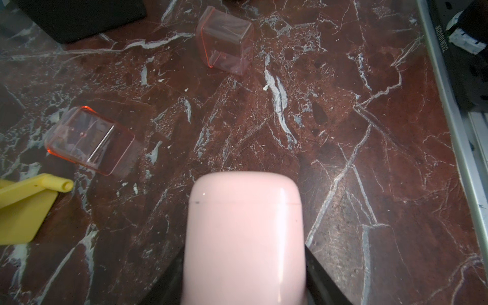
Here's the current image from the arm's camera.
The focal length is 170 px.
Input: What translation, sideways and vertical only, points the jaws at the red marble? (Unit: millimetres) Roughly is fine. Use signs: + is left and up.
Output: -99, 34
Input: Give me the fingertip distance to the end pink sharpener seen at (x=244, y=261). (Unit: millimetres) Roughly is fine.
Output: 34
